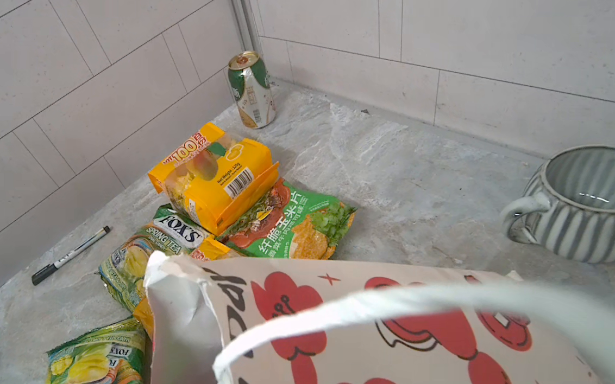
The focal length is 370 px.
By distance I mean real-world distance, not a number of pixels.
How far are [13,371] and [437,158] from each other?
63.7cm

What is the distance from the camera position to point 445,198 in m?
0.500

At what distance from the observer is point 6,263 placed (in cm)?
58.1

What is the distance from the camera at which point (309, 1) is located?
2.128 ft

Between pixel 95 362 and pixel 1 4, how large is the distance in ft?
1.619

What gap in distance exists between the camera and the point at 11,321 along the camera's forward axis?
469 millimetres

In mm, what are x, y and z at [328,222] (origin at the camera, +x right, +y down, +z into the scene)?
(21, 37, 458)

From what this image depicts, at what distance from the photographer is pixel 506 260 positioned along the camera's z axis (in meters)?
0.433

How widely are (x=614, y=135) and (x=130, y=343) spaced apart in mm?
593

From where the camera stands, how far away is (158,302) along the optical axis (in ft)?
0.426

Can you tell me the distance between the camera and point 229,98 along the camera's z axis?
821 mm

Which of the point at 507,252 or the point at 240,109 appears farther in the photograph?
the point at 240,109

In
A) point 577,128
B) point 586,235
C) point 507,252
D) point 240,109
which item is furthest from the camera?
point 240,109

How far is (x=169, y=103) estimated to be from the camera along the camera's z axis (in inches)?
28.18

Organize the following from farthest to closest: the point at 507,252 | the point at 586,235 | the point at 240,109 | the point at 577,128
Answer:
the point at 240,109, the point at 577,128, the point at 507,252, the point at 586,235

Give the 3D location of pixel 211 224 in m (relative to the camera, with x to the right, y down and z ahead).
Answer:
(-0.134, 0.043, 0.484)

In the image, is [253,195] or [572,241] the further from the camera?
[253,195]

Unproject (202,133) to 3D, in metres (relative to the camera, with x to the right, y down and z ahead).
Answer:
(-0.172, -0.086, 0.571)

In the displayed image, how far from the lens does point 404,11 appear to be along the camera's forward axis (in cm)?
55.1

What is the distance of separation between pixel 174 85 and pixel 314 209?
43.1cm

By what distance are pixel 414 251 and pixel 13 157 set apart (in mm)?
631

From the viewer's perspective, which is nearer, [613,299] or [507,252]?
[613,299]

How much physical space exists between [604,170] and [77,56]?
0.714 metres
